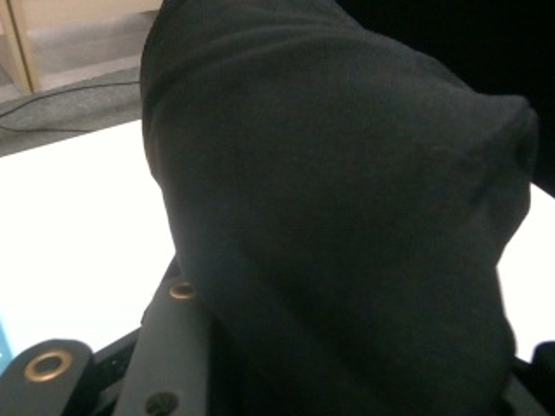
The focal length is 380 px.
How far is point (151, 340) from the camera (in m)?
0.067
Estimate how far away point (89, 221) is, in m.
0.352
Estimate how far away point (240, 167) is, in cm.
6.9
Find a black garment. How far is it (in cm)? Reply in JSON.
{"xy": [342, 169], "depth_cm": 6.3}
